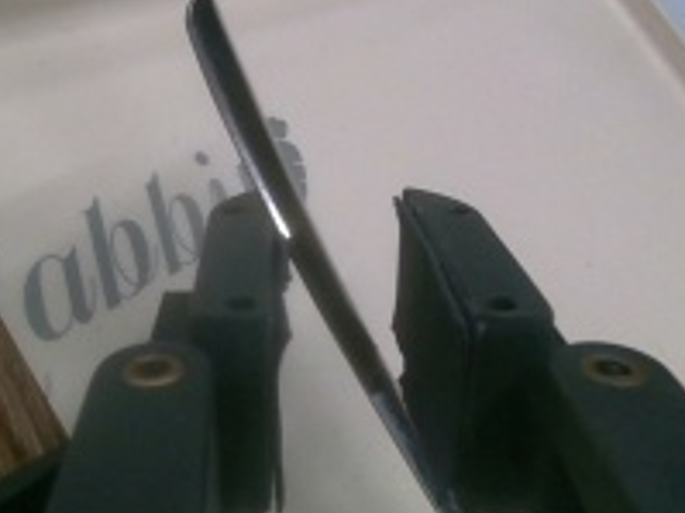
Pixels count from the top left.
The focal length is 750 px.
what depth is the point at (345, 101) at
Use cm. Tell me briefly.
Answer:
17.8 cm from the camera.
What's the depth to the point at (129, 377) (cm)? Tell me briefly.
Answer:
Approximately 6.7 cm.
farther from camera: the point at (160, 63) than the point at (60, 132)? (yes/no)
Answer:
yes
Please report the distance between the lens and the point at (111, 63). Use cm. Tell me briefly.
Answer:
13.4 cm or so.
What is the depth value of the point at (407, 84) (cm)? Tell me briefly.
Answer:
The point at (407, 84) sits about 19.8 cm away.
